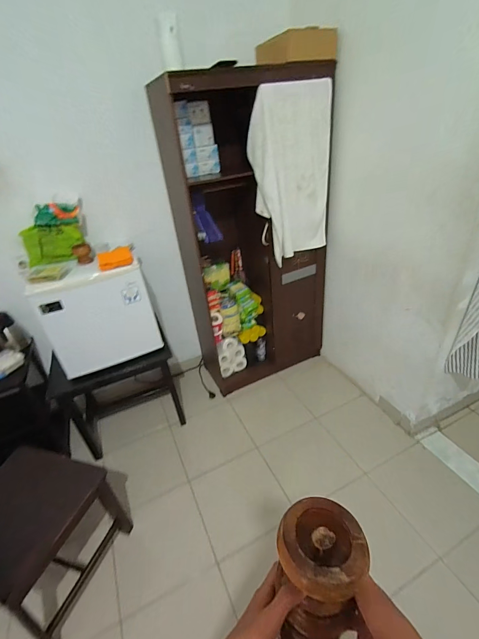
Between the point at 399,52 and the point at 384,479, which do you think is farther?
the point at 384,479

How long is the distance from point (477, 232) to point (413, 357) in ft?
1.990

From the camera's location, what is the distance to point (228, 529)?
1.354 m

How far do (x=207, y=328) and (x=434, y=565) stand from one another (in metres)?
1.592

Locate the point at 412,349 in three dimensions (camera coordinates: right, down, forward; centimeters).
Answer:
(79.5, 13.9, 143.6)

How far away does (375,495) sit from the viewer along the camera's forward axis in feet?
4.658

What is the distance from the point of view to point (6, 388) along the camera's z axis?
1479mm

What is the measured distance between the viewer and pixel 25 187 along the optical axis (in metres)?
1.574

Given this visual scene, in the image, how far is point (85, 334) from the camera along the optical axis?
1433 mm

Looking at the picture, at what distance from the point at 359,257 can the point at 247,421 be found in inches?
43.46

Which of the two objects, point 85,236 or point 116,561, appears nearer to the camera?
point 116,561

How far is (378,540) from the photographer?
1325 millimetres

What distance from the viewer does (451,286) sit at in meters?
1.187

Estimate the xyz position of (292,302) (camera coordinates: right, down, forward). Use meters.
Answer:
(0.321, -0.101, 1.895)

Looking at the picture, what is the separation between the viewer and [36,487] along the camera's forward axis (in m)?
1.274

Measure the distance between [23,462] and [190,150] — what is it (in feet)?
5.085

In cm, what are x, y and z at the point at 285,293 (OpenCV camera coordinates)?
(26.7, -15.4, 182.3)

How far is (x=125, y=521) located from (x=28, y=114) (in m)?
1.908

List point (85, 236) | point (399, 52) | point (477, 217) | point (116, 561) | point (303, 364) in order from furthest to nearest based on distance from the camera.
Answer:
point (303, 364)
point (85, 236)
point (116, 561)
point (399, 52)
point (477, 217)

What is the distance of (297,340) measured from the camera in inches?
80.46

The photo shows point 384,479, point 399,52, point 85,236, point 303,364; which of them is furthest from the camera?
point 303,364

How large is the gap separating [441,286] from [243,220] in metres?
1.122

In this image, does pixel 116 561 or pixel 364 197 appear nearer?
pixel 116 561
